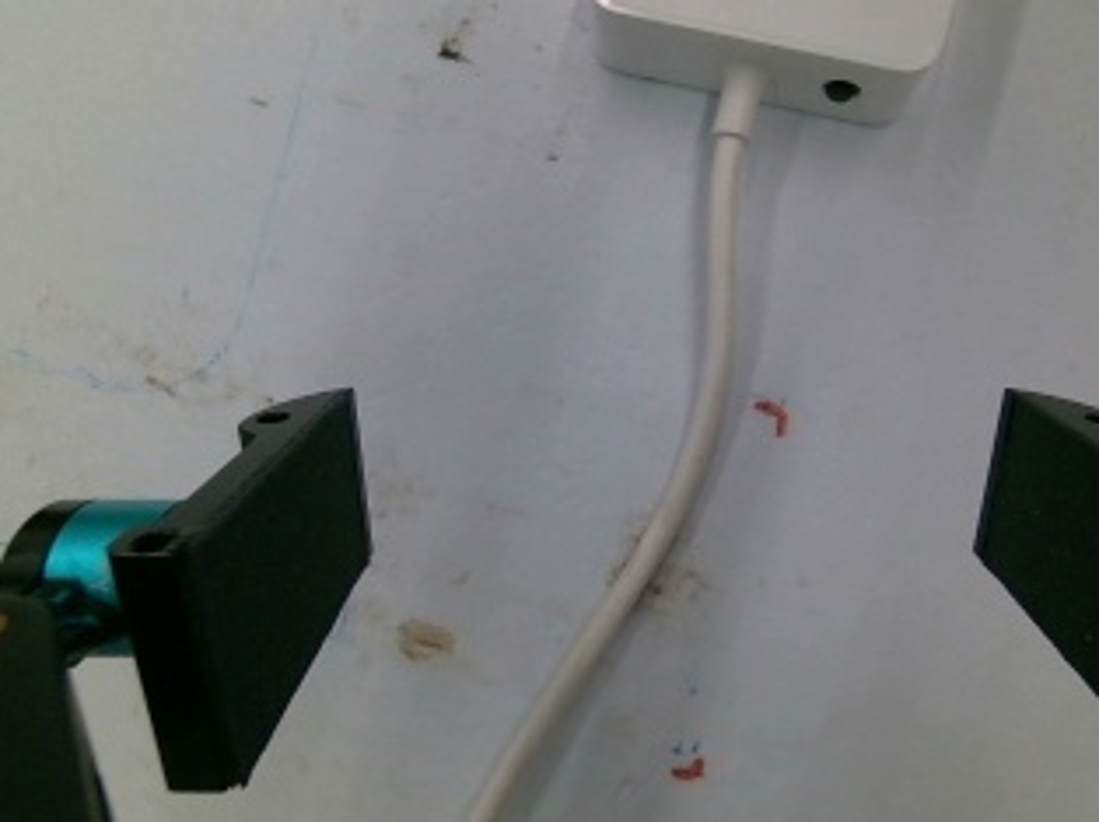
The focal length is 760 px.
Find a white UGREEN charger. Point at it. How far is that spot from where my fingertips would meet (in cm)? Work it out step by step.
Where the fingertips would meet: pixel (670, 470), depth ≈ 11.4 cm
White UGREEN charger: pixel (845, 54), depth ≈ 17.6 cm
Forward = object depth - fingertip depth = 17.6 - 11.4 = 6.2 cm
Right of the fingertips ≈ 4.6 cm
Down from the fingertips ≈ -9.3 cm
Straight-line distance = √(forward² + right² + down²) = √(6.2² + 4.6² + (-9.3)²) = 12.1 cm
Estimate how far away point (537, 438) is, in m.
0.209
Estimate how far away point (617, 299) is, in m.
0.208
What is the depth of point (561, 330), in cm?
20.9
